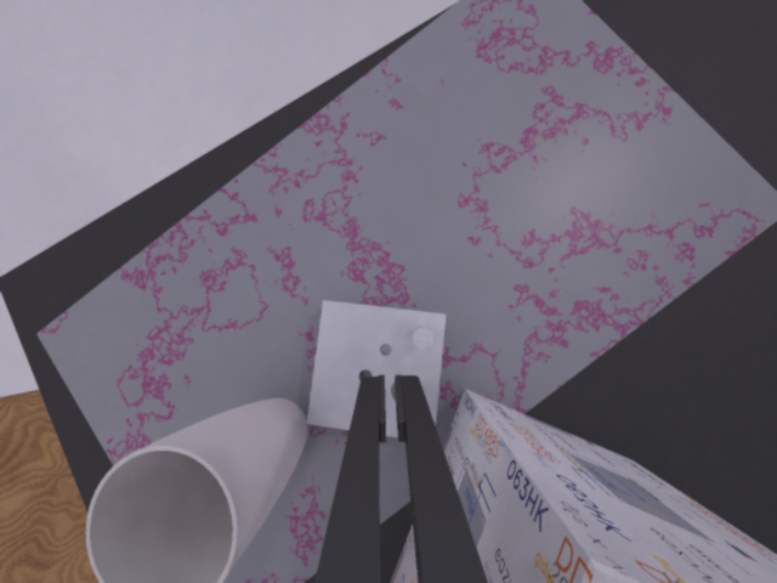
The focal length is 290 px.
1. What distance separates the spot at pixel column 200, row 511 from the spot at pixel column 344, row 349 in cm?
About 9.7 centimetres.
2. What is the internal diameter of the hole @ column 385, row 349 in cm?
About 0.6 centimetres.
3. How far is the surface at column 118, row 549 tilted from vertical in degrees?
About 0°.
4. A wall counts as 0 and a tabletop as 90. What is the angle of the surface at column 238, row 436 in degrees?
About 2°.
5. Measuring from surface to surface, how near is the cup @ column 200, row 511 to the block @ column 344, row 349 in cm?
About 0.5 centimetres.
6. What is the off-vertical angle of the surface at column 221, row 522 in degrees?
About 4°.
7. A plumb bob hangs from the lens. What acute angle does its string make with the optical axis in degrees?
About 7°.
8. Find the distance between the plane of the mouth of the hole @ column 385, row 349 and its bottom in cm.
About 0.6 centimetres.
